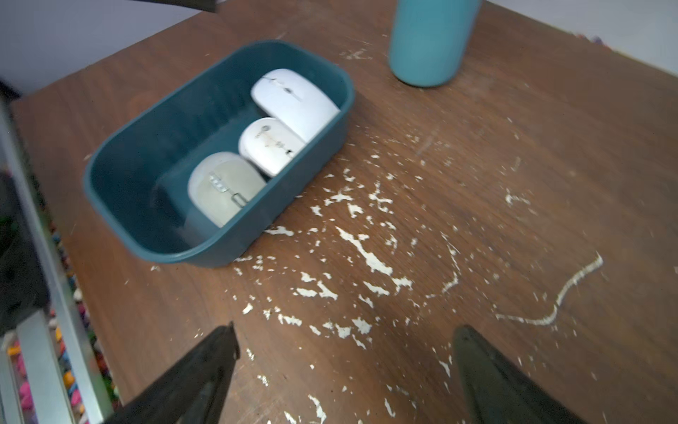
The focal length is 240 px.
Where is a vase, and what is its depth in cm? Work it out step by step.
Pixel: (429, 44)
Opposite edges: (391, 31), (465, 46)
Span in pixels = √((465 − 391)² + (46 − 31)²) = 76 px
Physical span ≈ 9.0 cm
Distance = focal length × physical span ÷ span in pixels = 240 × 9.0 ÷ 76 = 28.4 cm
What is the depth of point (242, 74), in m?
0.284
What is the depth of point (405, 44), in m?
0.290
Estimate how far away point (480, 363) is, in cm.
8.0
